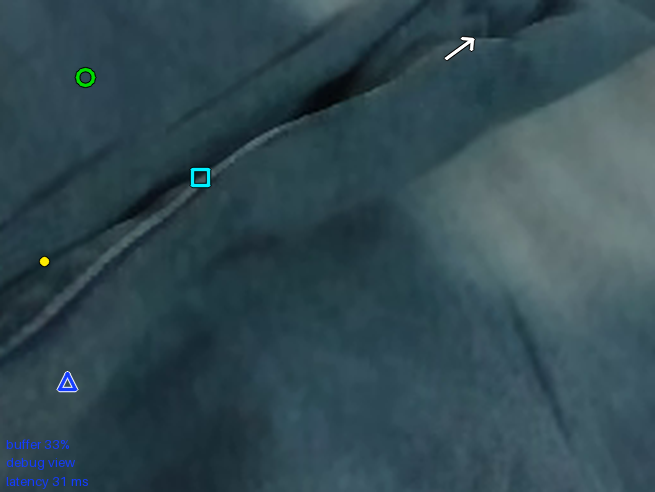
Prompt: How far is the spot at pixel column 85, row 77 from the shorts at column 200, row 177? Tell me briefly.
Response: 0.055 metres

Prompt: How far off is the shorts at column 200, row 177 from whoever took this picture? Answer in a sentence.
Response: That's 0.342 metres.

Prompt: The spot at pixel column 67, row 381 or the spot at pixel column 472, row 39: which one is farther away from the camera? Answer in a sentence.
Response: The spot at pixel column 472, row 39 is the farther one.

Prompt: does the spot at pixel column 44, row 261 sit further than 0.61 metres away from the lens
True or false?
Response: false

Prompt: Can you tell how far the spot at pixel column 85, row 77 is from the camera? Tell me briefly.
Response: Depth: 0.379 metres.

